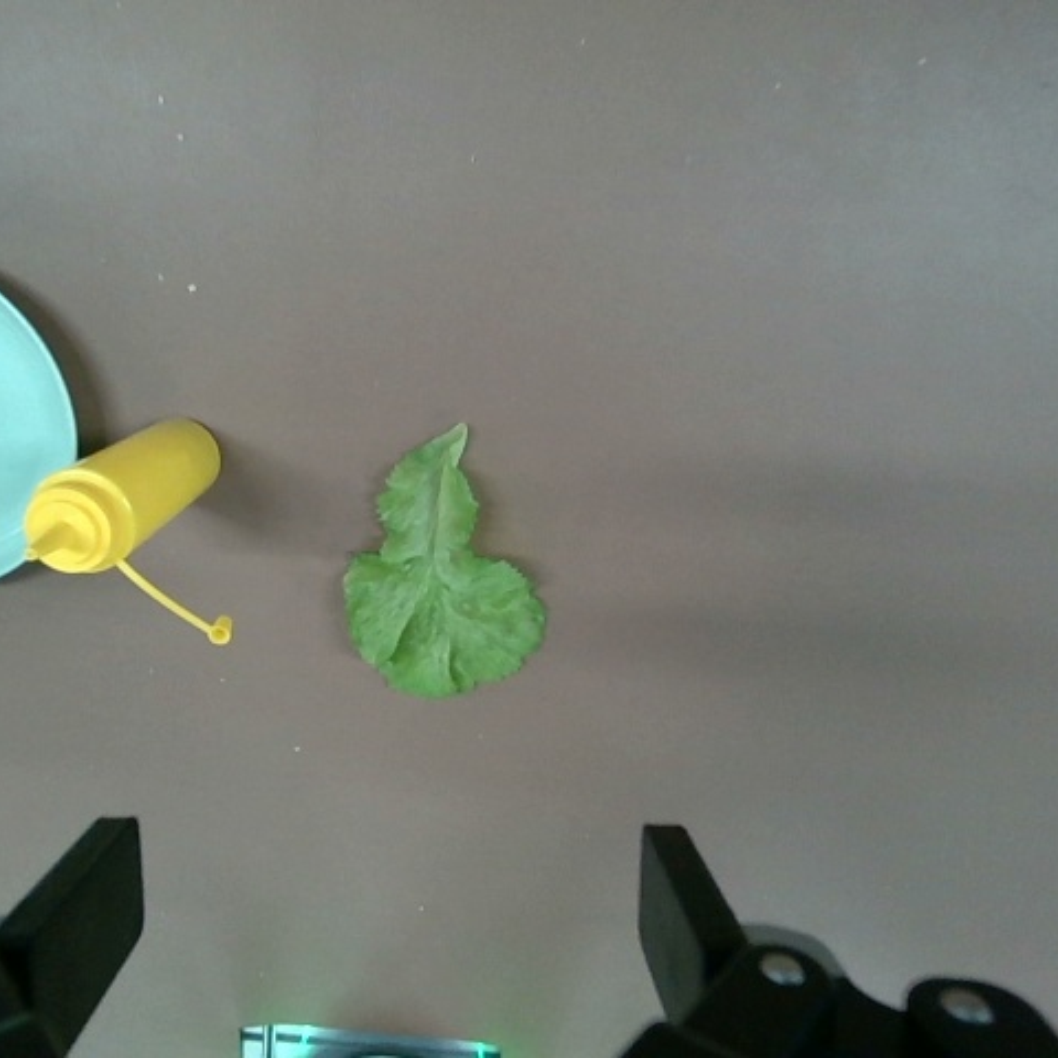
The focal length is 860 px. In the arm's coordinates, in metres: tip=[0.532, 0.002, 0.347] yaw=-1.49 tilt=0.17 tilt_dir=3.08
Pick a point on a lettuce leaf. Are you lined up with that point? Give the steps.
Lettuce leaf: pixel (446, 618)
Where the gripper would land: (443, 467)
Gap right in the image ≈ -0.001 m
Gap up in the image ≈ -0.095 m
Image right, in the arm's axes = (cos(yaw), sin(yaw)) = (cos(-1.49), sin(-1.49)) = (0.081, -0.997)
Image up, in the arm's axes = (-sin(yaw), cos(yaw)) = (0.997, 0.081)
Move = gap right × image right + gap up × image up = -0.001 × (0.081, -0.997) + (-0.095) × (0.997, 0.081) = (-0.095, -0.007) m
Goal = tip + move = (0.532, 0.002) + (-0.095, -0.007) = (0.437, -0.005) m
Distance to move = √((-0.095)² + (-0.007)²) = 0.095 m
Lined up (within 0.02 m)? 0.095 ≥ 0.02, so no
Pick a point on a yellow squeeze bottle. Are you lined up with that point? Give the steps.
Yellow squeeze bottle: pixel (100, 508)
Where the gripper would land: (443, 467)
Gap right in the image ≈ -0.141 m
Gap up in the image ≈ 0.013 m (measured in the arm's xy plane; from this camera angle, the point appears below the landing spot)
Image right, in the arm's axes = (cos(yaw), sin(yaw)) = (cos(-1.49), sin(-1.49)) = (0.081, -0.997)
Image up, in the arm's axes = (-sin(yaw), cos(yaw)) = (0.997, 0.081)
Move = gap right × image right + gap up × image up = -0.141 × (0.081, -0.997) + 0.013 × (0.997, 0.081) = (0.002, 0.142) m
Goal = tip + move = (0.532, 0.002) + (0.002, 0.142) = (0.534, 0.144) m
Distance to move = √(0.002² + 0.142²) = 0.142 m
Lined up (within 0.02 m)? 0.142 ≥ 0.02, so no
